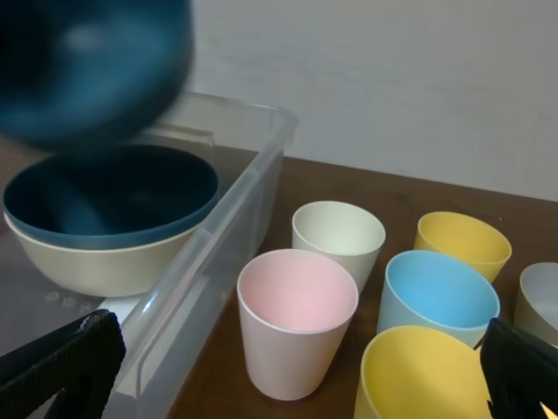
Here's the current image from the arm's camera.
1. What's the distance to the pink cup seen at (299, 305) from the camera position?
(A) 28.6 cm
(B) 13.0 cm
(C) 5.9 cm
(A)
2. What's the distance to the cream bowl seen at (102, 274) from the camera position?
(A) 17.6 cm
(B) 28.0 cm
(B)
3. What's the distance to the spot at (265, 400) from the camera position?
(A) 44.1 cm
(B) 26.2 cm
(B)
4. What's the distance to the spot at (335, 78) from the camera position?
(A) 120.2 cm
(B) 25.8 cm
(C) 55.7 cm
(C)
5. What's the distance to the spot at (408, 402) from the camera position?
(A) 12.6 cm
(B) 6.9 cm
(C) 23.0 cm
(C)
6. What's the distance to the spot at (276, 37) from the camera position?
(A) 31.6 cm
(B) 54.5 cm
(B)
